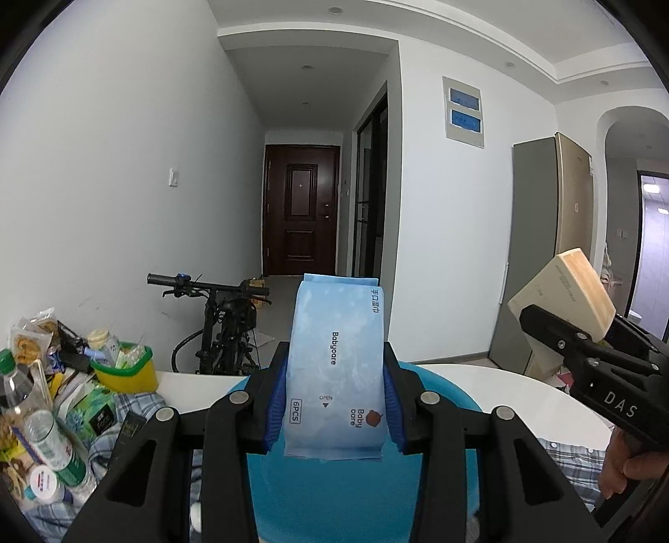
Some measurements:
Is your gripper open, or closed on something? It is closed on a light-blue pack held between its two fingers.
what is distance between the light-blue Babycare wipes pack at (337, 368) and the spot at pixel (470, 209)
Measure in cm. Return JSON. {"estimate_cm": 177.5}
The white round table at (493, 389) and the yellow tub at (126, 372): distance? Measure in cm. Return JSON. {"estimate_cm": 73.3}
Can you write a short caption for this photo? A gripper holds up a light-blue pack of wipes above a white table in a bright home.
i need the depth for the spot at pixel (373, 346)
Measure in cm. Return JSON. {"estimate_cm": 10.7}
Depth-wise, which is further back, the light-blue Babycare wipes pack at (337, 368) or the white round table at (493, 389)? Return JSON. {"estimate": "white round table"}
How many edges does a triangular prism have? Nine edges
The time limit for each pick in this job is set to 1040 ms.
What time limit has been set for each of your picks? Each pick has a time limit of 1040 ms.
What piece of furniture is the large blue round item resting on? The white table
